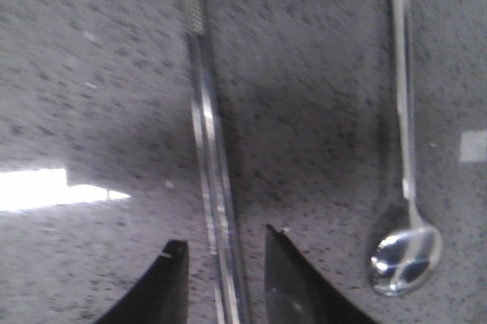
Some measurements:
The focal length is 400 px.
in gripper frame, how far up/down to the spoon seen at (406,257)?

down 43 mm

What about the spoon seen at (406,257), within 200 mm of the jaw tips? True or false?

true

